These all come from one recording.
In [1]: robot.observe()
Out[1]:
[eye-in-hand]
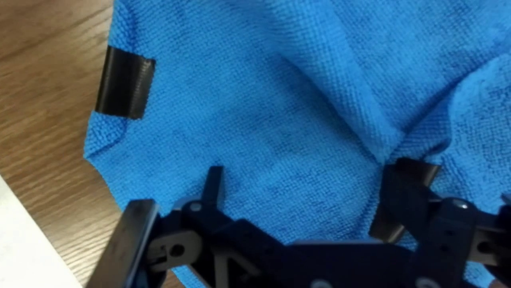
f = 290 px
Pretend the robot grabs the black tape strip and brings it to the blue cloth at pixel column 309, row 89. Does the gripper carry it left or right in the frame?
Right.
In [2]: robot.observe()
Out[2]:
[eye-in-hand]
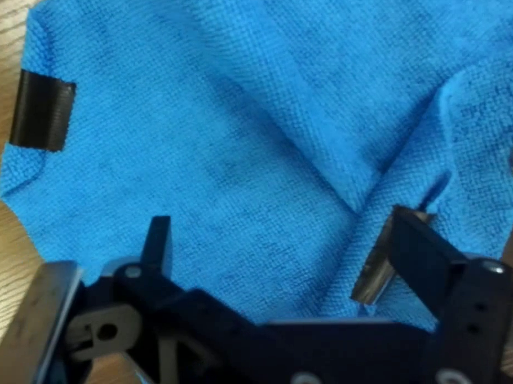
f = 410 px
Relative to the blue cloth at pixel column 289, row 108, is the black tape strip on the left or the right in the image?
Left.
